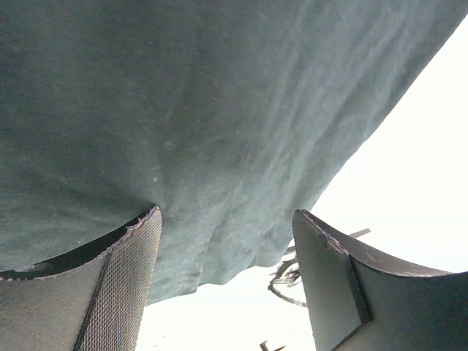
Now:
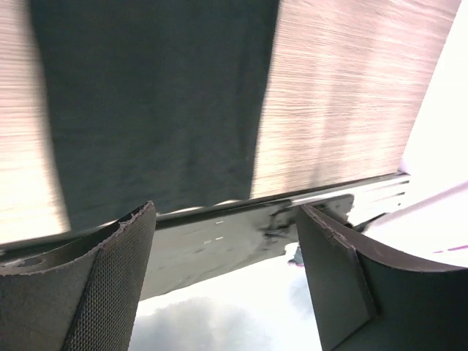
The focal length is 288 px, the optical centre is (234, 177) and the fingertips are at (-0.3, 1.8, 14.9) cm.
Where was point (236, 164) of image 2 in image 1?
[277, 226]
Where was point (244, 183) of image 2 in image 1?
[279, 248]
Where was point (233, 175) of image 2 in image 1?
[268, 241]
